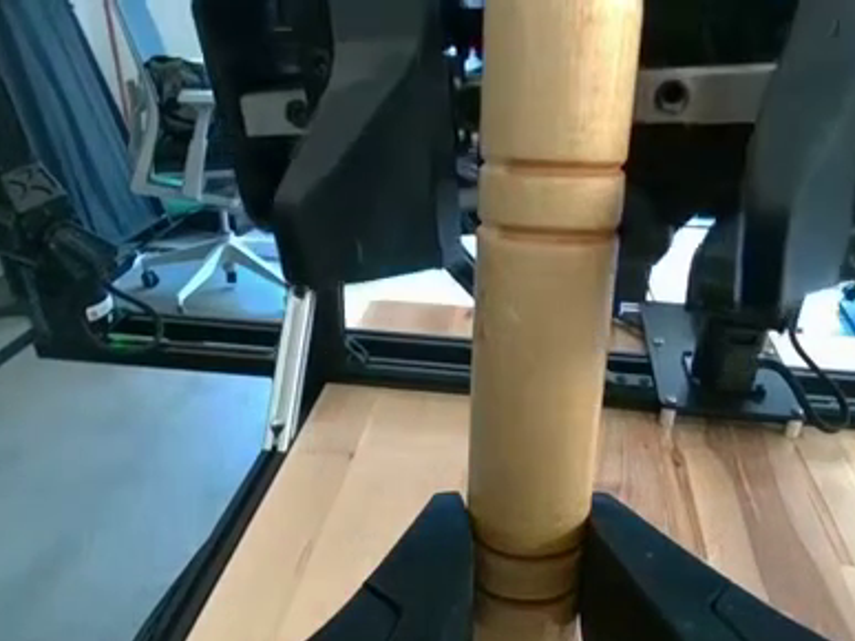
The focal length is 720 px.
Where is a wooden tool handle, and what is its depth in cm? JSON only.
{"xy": [551, 288], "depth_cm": 7.7}
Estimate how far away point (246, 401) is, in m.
2.06
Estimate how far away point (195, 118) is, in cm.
229.0
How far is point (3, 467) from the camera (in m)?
1.76
